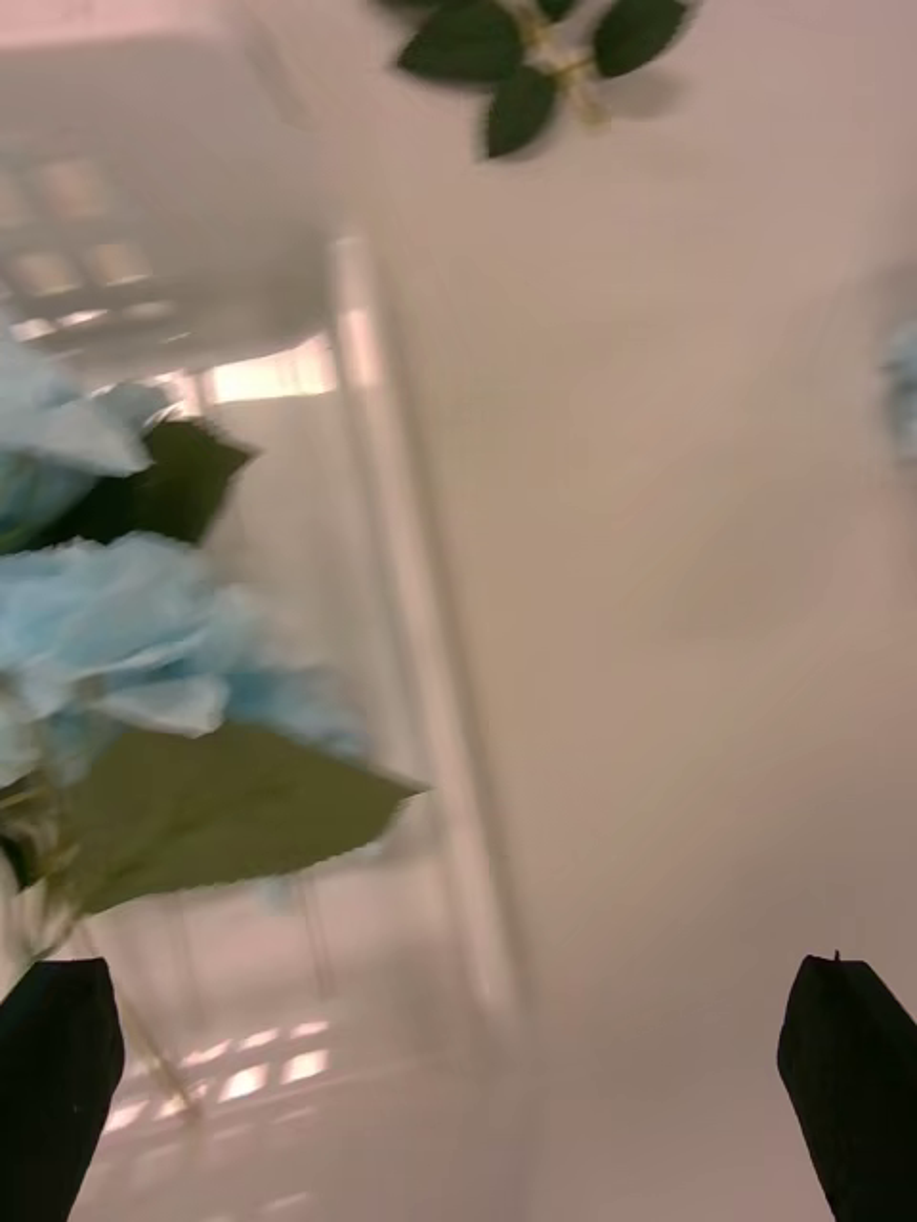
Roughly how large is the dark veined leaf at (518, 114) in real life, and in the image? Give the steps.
Real span ≈ 3.9 cm
Edges: (501, 155), (538, 71)
Span in the image = √((538 - 501)² + (155 - 71)²) = 92 px
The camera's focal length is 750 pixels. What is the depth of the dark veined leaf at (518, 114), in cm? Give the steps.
Depth = focal length × real span / span in the image = 750 × 3.9 / 92 = 31.8 cm
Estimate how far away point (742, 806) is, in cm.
32.4
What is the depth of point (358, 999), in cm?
29.4
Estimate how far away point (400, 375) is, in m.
0.31
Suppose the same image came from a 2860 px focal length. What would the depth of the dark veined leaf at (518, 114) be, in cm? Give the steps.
Depth = focal length × real span / span in the image = 2860 × 3.9 / 92 = 121.2 cm
